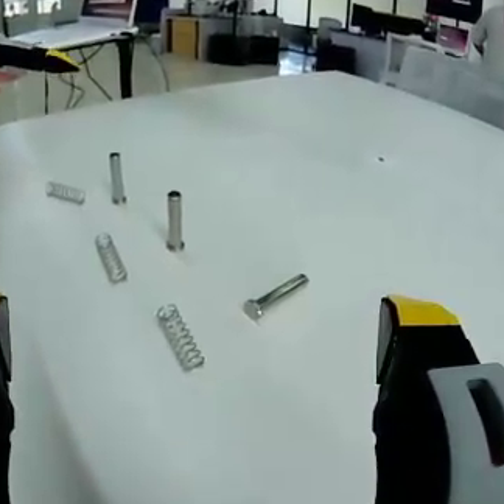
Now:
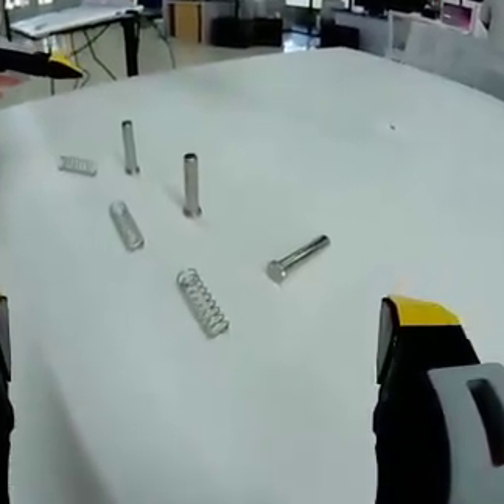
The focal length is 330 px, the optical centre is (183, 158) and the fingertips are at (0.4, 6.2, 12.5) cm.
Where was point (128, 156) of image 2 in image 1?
[115, 186]
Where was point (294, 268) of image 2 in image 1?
[271, 306]
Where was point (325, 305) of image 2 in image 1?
[301, 343]
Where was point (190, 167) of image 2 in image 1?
[174, 205]
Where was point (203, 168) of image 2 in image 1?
[186, 204]
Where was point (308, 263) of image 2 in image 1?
[285, 302]
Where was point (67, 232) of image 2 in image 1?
[54, 260]
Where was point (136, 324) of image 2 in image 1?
[117, 355]
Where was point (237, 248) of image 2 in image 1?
[218, 282]
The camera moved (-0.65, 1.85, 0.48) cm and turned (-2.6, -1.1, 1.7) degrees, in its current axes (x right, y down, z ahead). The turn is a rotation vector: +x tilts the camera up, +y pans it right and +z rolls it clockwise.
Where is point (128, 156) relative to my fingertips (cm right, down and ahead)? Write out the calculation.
Same point in image 1: (115, 186)
Lens distortion: small
With the camera's turn undone = (115, 186) rotated by (2.6, 1.1, -1.7) degrees = (122, 173)
Shift in y = 173 - 156 = 17 px
Pixels from centre = 173 - 158 = 15 px
Depth = (focal length × move down - pixels from centre × move ahead) / shift = (330 × 1.85 - 15 × 0.48) / 17 = (610.5 - 7.2) / 17 = 603.3 / 17 = 35.5 cm
Right of the camera = (x - centre x) × depth / focal length = (128 - 183) × 35.5 / 330 = -5.9 cm
Down from the camera = (y - centre y) × depth / focal length = (156 - 158) × 35.5 / 330 = -0.2 cm
Offset = (right, down, depth) - fingertips = (-5.9, -0.2, 35.5) - (0.4, 6.2, 12.5) = (-6.3, -6.4, 23.0) cm
If I closed now, would that point be between the fingertips? no
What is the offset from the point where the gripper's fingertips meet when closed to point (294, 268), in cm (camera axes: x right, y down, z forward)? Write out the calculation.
Same point in image 1: (271, 306)
Lens distortion: too large to triangulate
Estimated depth ≈ 22.9 cm
Right of the camera ≈ 8.4 cm
Down from the camera ≈ 8.3 cm
Offset = (right, down, depth) - fingertips = (8.4, 8.3, 22.9) - (0.4, 6.2, 12.5) = (8.0, 2.1, 10.4) cm
If I closed now, would that point be between the fingertips? no
